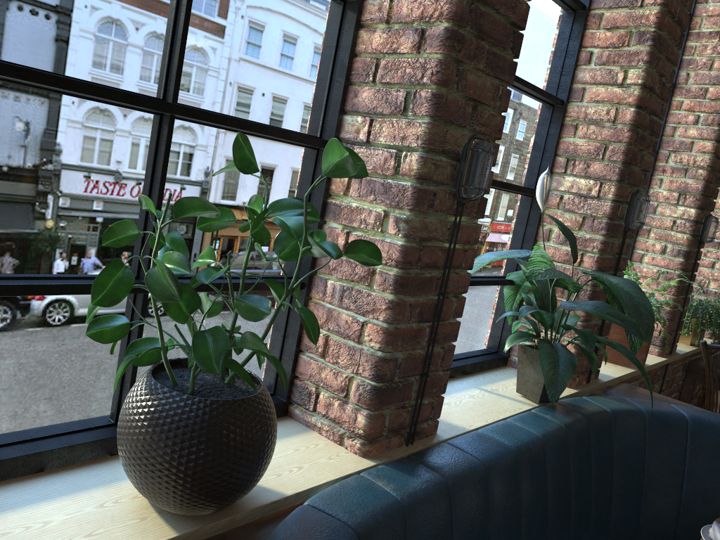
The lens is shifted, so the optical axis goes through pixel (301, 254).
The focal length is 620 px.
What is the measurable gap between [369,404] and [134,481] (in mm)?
557

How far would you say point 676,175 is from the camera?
10.2 ft

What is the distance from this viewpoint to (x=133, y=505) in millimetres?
1056

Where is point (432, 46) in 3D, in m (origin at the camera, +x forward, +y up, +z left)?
(1.29, 0.43, -0.27)

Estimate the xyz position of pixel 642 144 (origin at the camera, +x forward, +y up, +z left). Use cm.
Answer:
(224, 40, -123)

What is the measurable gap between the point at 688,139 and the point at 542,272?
1.99 m

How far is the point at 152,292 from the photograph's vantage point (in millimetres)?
886

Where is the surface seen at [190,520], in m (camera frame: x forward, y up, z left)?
(1.04, -0.45, 0.18)

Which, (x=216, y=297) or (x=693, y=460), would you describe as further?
(x=693, y=460)

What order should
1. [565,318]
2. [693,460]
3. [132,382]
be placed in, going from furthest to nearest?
[693,460]
[565,318]
[132,382]

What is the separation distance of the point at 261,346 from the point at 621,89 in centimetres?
183

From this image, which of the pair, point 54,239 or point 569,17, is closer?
point 54,239

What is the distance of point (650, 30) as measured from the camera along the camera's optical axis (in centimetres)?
212

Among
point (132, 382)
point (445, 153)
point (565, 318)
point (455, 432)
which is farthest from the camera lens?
point (565, 318)

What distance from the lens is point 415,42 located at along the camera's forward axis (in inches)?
51.9

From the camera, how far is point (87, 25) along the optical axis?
3.39ft

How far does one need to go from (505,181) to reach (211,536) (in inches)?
63.2

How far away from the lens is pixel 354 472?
1.32 metres

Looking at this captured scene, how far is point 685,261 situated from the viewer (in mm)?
3088

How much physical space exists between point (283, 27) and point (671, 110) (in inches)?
104

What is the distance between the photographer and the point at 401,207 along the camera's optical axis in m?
1.33

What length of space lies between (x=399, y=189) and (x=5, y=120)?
770 millimetres
